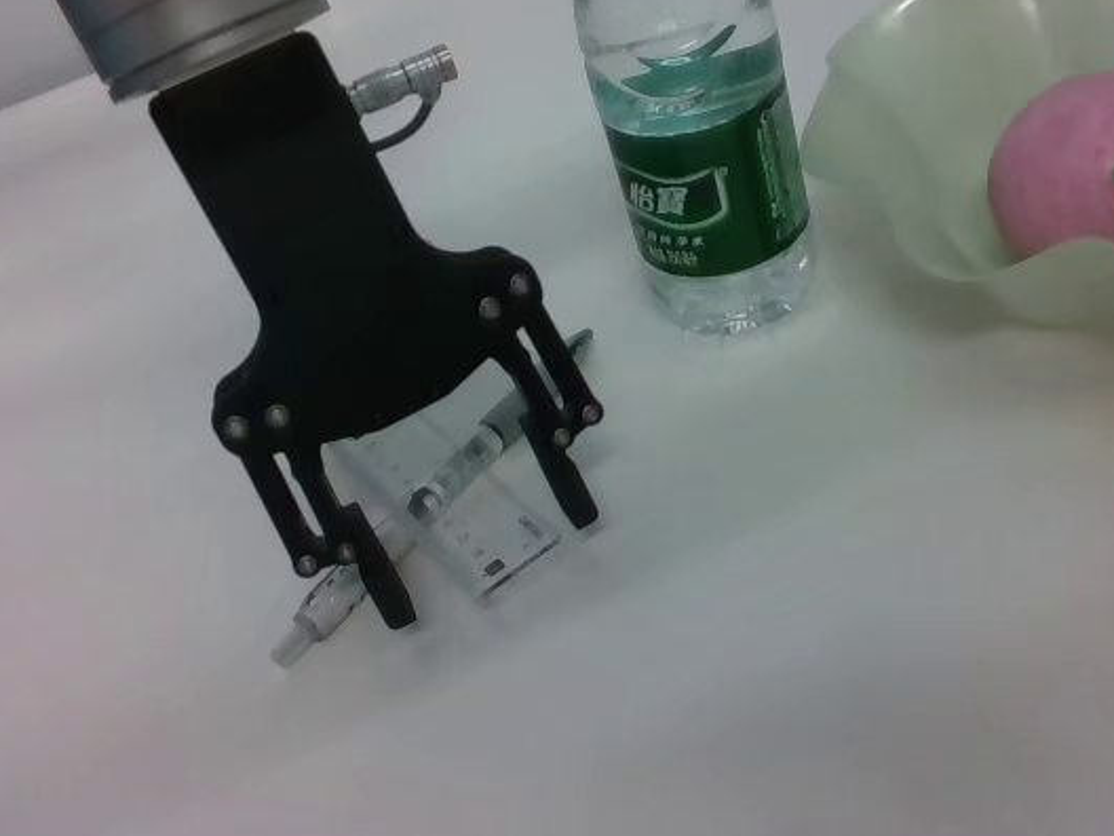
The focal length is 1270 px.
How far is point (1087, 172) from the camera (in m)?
0.375
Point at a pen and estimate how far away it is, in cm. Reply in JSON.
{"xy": [435, 490], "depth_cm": 39.4}
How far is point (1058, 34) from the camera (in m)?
0.476
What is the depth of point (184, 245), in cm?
57.6
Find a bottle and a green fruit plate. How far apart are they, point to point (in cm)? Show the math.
Bottle: at (697, 153), depth ≈ 38.4 cm
Green fruit plate: at (897, 91), depth ≈ 45.6 cm
Offset across the image ≈ 8.1 cm
Depth offset = 45.6 − 38.4 = 7.2 cm
Total distance = √(offset across the image² + depth offset²) = √(8.1² + 7.2²) = 10.8 cm
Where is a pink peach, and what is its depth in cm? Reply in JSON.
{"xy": [1108, 172], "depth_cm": 37.2}
